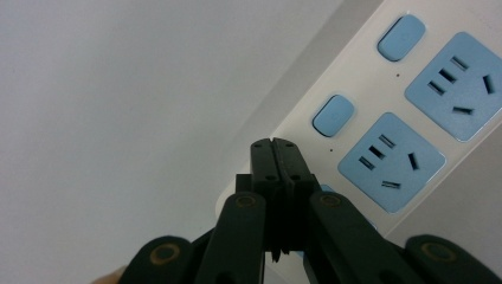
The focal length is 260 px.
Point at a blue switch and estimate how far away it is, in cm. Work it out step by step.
Pixel: (334, 114)
Endpoints: (319, 132), (347, 100)
Span in pixels = sqrt((347 - 319)^2 + (132 - 100)^2) = 43 px
True span: about 1.8 cm
Distance = focal length * true span / span in pixels = 260 * 1.8 / 43 = 10.9 cm
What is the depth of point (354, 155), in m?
0.114
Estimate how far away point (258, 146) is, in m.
0.101
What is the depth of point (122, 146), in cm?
16.0
